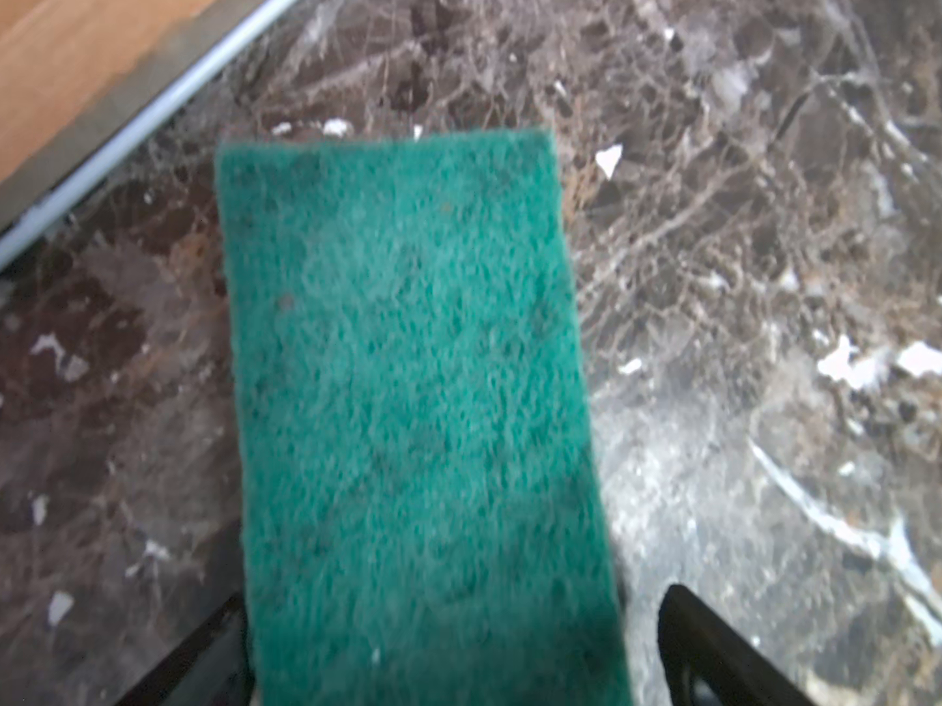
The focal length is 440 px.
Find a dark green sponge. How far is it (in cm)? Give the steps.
Position in the image: (438, 642)
Edges: (243, 462), (590, 433)
Span in pixels = sqrt((590 - 243)^2 + (462 - 433)^2) = 348 px
Physical span ≈ 6.7 cm
Depth = focal length * physical span / span in pixels = 440 * 6.7 / 348 = 8.5 cm
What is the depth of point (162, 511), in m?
0.099
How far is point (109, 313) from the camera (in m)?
0.101
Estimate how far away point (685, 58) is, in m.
0.119
